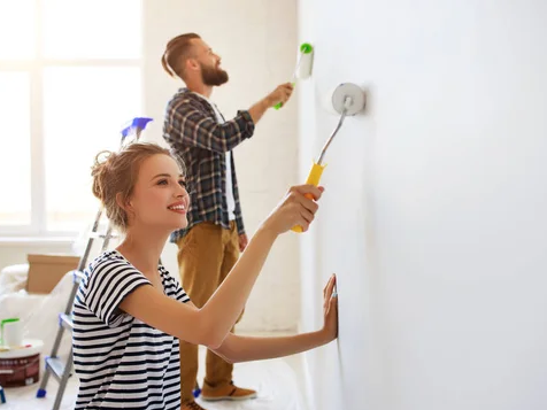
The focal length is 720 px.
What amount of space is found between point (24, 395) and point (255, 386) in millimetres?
974

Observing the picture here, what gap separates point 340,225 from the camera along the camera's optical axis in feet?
4.58

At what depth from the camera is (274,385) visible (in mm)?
3110

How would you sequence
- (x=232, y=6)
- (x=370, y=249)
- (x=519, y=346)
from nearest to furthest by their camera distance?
(x=519, y=346)
(x=370, y=249)
(x=232, y=6)

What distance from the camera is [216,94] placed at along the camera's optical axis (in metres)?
4.36

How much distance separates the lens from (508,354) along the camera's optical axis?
42cm

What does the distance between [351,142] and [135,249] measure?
461 millimetres

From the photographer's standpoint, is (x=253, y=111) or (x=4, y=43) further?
(x=4, y=43)

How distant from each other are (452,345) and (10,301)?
3.41 meters

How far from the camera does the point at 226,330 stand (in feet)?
3.67

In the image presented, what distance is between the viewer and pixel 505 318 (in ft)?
1.38

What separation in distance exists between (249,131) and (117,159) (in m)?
1.16

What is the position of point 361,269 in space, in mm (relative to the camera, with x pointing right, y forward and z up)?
(130, 1060, -95)

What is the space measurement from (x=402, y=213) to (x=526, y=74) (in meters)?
0.37

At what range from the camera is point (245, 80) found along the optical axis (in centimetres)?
435

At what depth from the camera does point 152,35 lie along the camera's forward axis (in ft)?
14.3

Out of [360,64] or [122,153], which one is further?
[122,153]

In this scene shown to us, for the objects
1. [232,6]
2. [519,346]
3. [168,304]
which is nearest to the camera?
[519,346]

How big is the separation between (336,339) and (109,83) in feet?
12.1

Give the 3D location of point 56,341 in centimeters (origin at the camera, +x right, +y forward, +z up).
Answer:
(-91, 305, -57)

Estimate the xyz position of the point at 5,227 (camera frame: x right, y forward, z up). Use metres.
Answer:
(-1.75, 4.74, -0.15)

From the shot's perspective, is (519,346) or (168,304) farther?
(168,304)

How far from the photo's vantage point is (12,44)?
4754 mm
